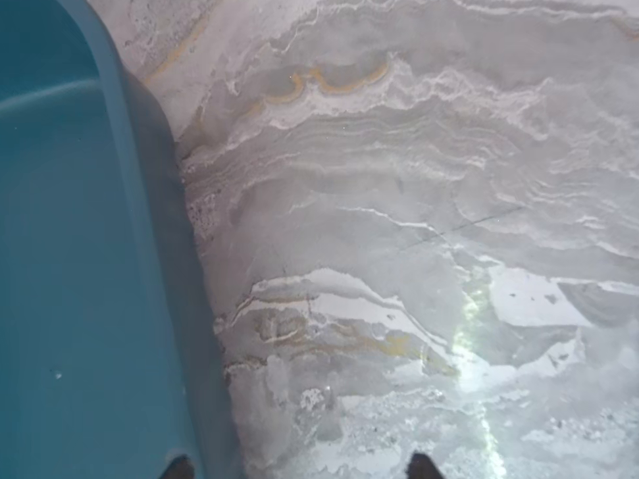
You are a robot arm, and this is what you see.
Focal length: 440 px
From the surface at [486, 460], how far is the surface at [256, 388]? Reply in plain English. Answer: Close to 8.9 cm.
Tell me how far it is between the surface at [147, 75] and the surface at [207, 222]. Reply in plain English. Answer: They're about 6.4 cm apart.
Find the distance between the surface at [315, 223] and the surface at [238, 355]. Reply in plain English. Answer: About 5.8 cm apart.
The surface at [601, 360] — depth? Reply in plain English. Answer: The camera is 16.7 cm from the surface at [601, 360].
